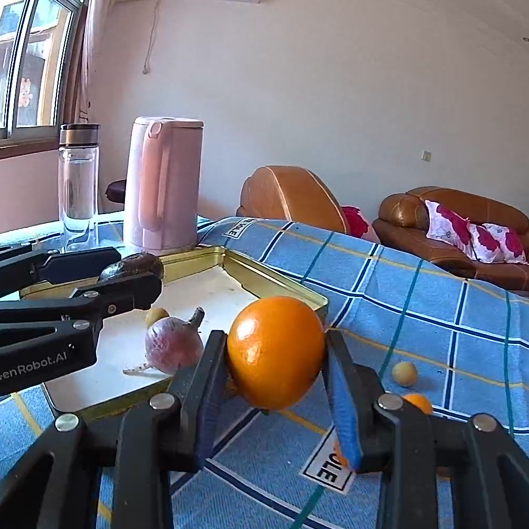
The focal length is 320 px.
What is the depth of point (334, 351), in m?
0.099
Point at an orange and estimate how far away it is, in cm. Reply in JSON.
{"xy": [276, 339], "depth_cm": 10.1}
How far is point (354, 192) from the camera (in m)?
2.703
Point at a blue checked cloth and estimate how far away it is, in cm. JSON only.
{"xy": [261, 508], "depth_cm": 15.9}
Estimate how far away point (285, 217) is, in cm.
138.8
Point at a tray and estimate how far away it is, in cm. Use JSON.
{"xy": [97, 391], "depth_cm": 22.1}
